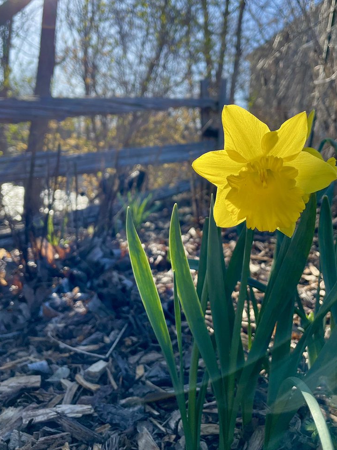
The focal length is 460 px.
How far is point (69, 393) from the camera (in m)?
0.45
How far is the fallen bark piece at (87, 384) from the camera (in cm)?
45.5
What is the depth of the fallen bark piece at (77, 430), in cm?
39.1
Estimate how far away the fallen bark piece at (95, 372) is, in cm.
46.9
